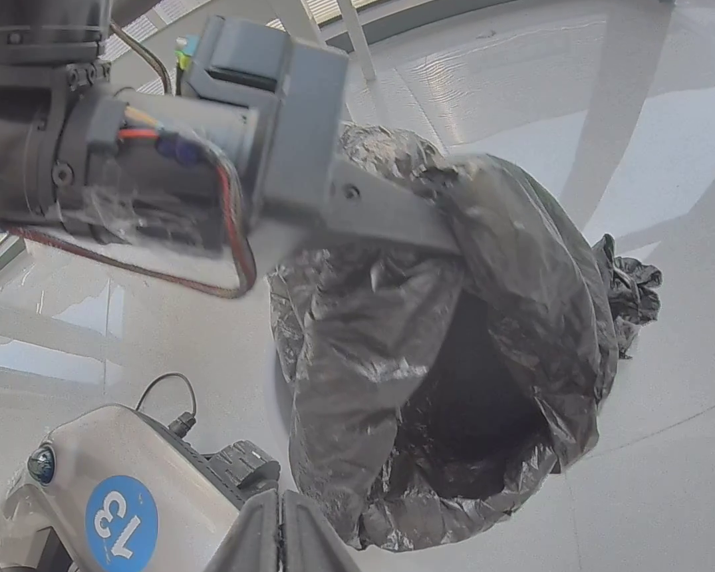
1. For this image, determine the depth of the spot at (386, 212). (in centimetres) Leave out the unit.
12.7
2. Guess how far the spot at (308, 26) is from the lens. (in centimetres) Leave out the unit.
26.2
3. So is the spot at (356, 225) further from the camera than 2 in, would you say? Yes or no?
yes
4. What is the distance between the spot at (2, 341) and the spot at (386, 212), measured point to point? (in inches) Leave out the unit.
56.4
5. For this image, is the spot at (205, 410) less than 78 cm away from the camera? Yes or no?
yes
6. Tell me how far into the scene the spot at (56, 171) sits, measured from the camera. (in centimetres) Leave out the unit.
8.0
